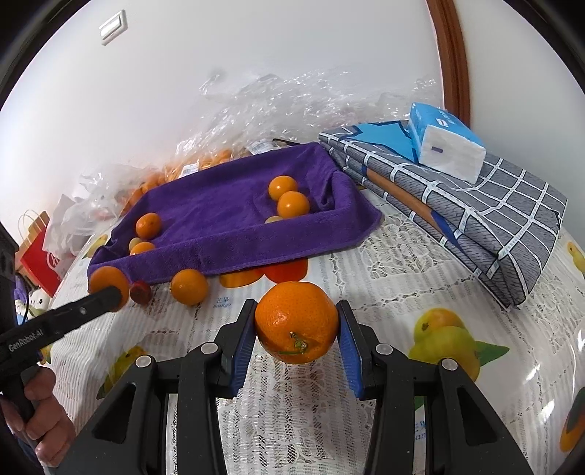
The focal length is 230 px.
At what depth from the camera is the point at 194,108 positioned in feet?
1.33

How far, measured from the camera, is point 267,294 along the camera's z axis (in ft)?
0.35

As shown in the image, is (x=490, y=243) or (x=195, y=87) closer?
(x=490, y=243)

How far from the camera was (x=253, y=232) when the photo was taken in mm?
180

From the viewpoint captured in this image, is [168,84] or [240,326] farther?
[168,84]

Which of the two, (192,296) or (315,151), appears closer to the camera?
(192,296)

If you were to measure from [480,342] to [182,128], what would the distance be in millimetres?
617

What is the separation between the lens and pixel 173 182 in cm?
34.6

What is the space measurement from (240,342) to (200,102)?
52.4 centimetres

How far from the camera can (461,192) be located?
0.19 meters

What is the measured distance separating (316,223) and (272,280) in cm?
5.9

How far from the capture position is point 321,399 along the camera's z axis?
0.352ft

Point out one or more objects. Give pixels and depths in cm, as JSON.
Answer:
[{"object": "small reddish fruit", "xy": [140, 291], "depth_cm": 18.4}, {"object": "mandarin", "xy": [296, 322], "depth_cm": 9.2}, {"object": "worktop", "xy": [384, 292], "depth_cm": 15.3}]

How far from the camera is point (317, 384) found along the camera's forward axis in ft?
0.38

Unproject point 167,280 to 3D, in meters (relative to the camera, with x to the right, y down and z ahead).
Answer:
(-0.132, 0.032, 0.202)

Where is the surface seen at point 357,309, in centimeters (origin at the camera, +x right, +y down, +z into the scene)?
(4.2, 4.2, 14.8)

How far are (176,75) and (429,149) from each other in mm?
528

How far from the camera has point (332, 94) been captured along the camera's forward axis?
0.39 metres
